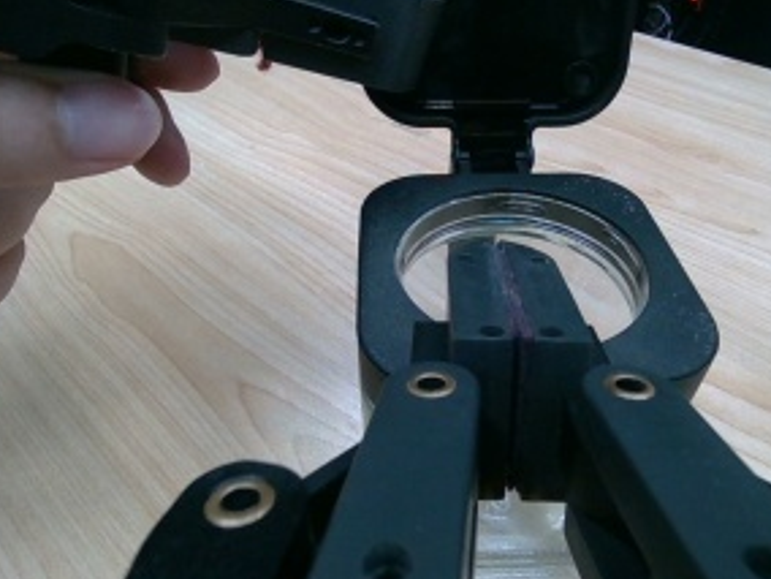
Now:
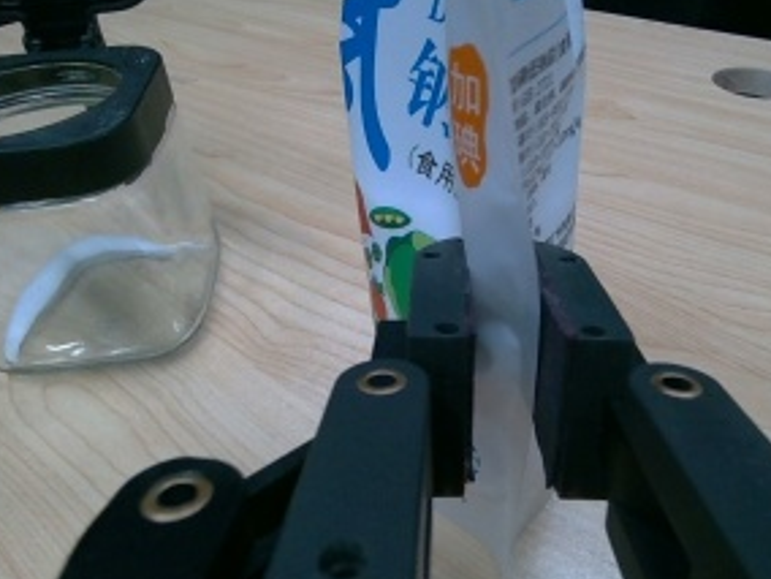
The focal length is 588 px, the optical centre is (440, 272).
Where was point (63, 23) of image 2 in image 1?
[495, 134]
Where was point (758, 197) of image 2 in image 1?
out of view
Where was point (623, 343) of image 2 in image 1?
on the gripper
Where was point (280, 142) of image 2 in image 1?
hidden
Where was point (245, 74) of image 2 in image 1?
hidden
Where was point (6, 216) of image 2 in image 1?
hidden
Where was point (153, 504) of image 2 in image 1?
on the gripper
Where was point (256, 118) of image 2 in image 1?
hidden
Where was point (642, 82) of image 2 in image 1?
out of view
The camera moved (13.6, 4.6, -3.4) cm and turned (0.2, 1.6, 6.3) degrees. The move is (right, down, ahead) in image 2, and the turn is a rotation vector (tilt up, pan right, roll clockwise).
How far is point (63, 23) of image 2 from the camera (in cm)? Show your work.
Same point in image 1: (495, 134)
Lens distortion: small
Without the rotation = (495, 134) rotated by (-0.2, -1.6, -6.3) degrees = (463, 132)
Disparity in x = 463 - 63 = 400 px
Pixels from centre = 463 - 440 = 23 px
Depth = (focal length * move right - pixels from centre * move ahead) / disparity = (588 * 13.6 - 23 * (-3.4)) / 400 = (7996.8 - (-78.2)) / 400 = 8075 / 400 = 20.2 cm
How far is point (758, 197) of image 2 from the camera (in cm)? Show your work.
Same point in image 1: out of view, so can't triangulate
Estimated depth ≈ 26.4 cm
